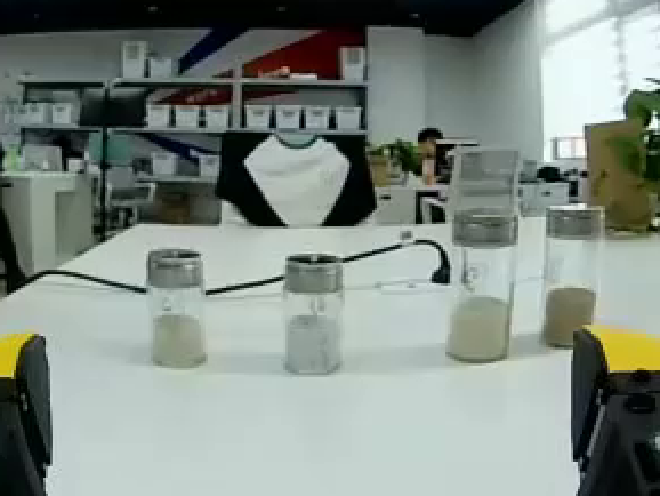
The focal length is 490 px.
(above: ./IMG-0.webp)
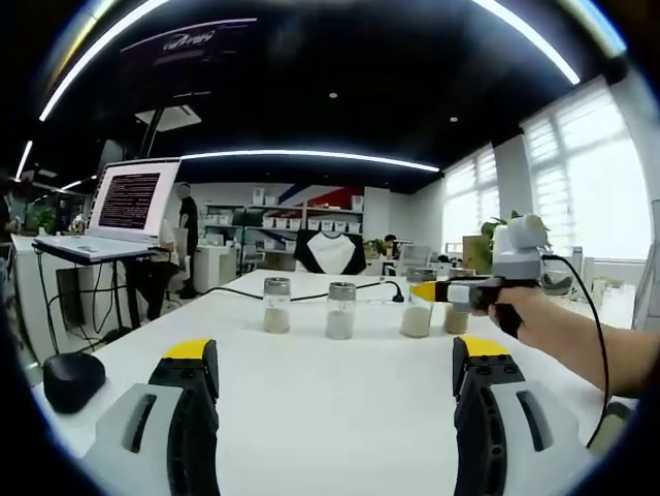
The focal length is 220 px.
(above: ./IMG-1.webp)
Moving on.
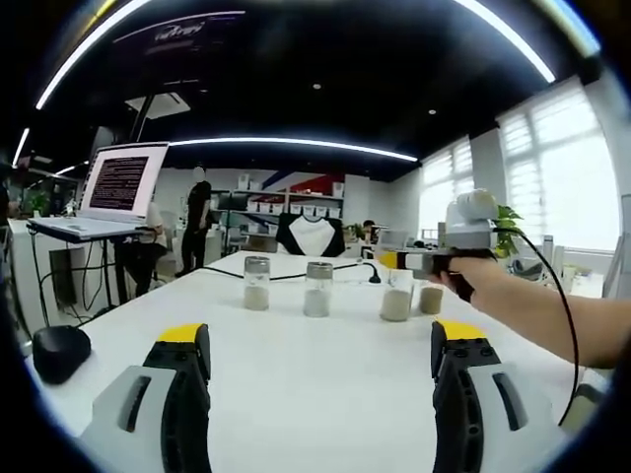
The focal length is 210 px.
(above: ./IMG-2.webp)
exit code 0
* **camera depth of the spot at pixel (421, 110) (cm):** 233.0
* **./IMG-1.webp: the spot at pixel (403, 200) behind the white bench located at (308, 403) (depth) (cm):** 501.3
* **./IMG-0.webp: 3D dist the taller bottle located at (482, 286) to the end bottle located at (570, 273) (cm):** 8.3
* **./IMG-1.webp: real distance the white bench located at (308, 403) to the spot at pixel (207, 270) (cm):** 333.6
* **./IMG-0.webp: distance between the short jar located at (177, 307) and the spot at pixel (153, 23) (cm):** 520.9
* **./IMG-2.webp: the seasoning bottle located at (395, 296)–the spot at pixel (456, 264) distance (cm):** 13.4
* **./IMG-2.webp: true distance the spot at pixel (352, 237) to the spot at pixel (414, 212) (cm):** 194.9
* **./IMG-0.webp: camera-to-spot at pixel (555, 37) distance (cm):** 358.1
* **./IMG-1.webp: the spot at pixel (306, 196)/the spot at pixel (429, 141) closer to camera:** spot at pixel (429, 141)
